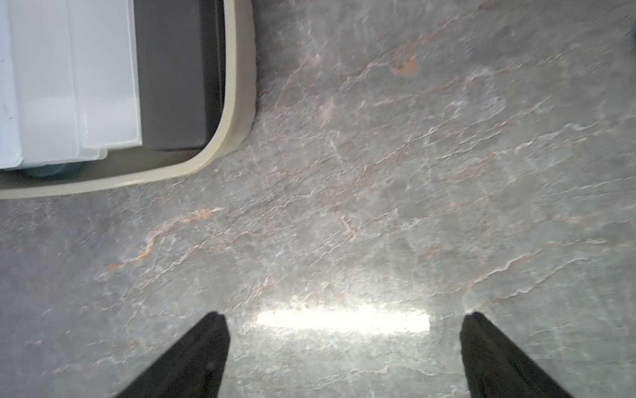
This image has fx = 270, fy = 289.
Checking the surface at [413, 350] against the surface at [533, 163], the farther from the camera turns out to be the surface at [413, 350].
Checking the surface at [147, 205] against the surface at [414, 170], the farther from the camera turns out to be the surface at [147, 205].
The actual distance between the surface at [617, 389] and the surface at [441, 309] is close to 0.134 m.
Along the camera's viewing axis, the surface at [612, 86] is 0.178 m out.
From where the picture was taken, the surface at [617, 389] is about 0.200 m away.
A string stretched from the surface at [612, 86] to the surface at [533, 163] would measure 0.073 m.
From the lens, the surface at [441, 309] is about 0.233 m away.
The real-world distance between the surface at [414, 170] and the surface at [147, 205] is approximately 0.283 m.
